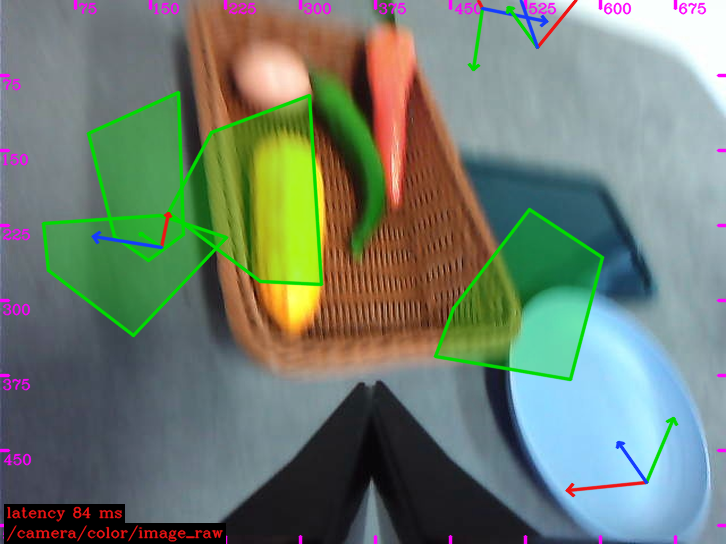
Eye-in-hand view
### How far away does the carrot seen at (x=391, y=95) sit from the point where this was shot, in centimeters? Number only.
41.1

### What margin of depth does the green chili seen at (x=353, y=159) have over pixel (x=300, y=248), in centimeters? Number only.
9.2

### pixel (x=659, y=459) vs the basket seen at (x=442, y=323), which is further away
pixel (x=659, y=459)

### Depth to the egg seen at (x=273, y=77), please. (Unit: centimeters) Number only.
38.0

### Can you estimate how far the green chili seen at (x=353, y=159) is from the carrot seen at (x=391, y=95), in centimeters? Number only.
6.3

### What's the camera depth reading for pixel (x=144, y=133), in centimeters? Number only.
35.9

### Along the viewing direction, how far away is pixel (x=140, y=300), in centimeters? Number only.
30.0

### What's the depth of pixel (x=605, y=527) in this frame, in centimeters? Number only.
36.3

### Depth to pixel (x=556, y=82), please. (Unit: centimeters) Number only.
69.3

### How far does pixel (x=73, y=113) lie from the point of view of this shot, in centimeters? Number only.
34.1

